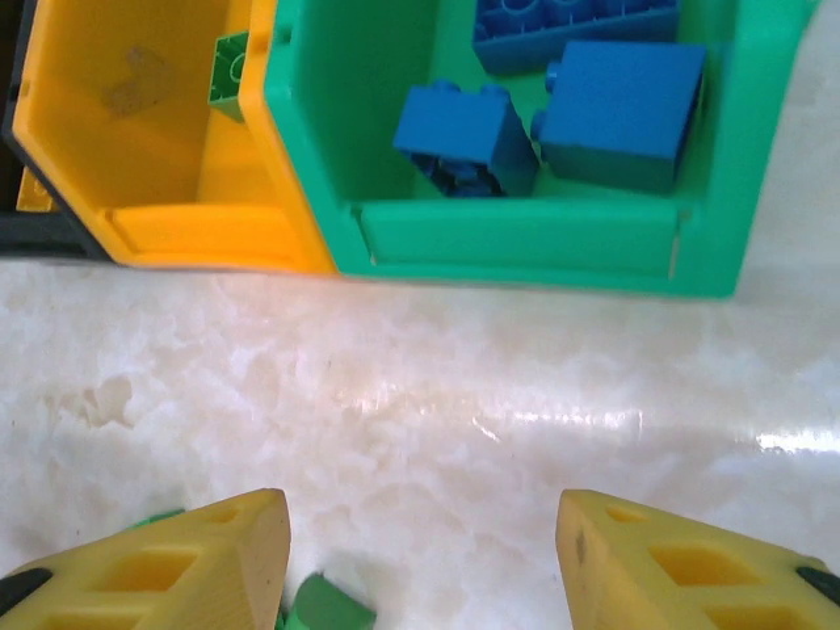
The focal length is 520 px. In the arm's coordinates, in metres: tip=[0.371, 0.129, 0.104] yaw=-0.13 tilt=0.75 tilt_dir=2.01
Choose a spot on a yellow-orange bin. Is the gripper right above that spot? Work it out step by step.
Yellow-orange bin: at (176, 184)
Spot straight below the gripper: (542, 464)
Gap right in the image ≈ -0.163 m
Gap up in the image ≈ 0.124 m
Image right, in the arm's axes = (cos(yaw), sin(yaw)) = (cos(-0.13), sin(-0.13)) = (0.992, -0.130)
Image up, in the arm's axes = (-sin(yaw), cos(yaw)) = (0.130, 0.992)
Move = gap right × image right + gap up × image up = -0.163 × (0.992, -0.130) + 0.124 × (0.130, 0.992) = (-0.146, 0.144) m
Target = tip + move = (0.371, 0.129) + (-0.146, 0.144) = (0.225, 0.273) m
Length of the move = √((-0.146)² + 0.144²) = 0.205 m
Lined up (within 0.02 m)? 0.205 ≥ 0.02, so no
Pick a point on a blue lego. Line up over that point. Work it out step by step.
Blue lego: at (467, 143)
Spot straight below the gripper: (542, 464)
Gap right in the image ≈ -0.004 m
Gap up in the image ≈ 0.092 m
Image right, in the arm's axes = (cos(yaw), sin(yaw)) = (cos(-0.13), sin(-0.13)) = (0.992, -0.130)
Image up, in the arm's axes = (-sin(yaw), cos(yaw)) = (0.130, 0.992)
Move = gap right × image right + gap up × image up = -0.004 × (0.992, -0.130) + 0.092 × (0.130, 0.992) = (0.008, 0.092) m
Target = tip + move = (0.371, 0.129) + (0.008, 0.092) = (0.379, 0.221) m
Length of the move = √(0.008² + 0.092²) = 0.092 m
Lined up before moving (within 0.02 m)? 0.092 ≥ 0.02, so no
